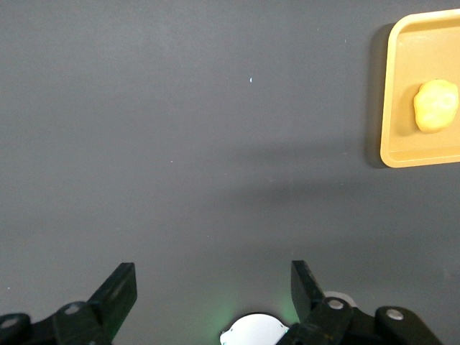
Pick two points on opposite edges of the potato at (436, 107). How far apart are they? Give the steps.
Real size ≈ 9.1 cm
Endpoints: (436, 80), (436, 132)
Size in the image = 132 − 80 = 52 px
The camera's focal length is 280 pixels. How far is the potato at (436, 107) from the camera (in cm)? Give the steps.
Distance = focal length × real size ÷ size in the image = 280 × 9.1 ÷ 52 = 49.0 cm
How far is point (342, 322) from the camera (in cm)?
9.6
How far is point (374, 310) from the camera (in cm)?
69.3
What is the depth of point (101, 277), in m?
0.66
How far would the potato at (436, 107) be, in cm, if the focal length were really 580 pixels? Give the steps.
Distance = focal length × real size ÷ size in the image = 580 × 9.1 ÷ 52 = 101.5 cm
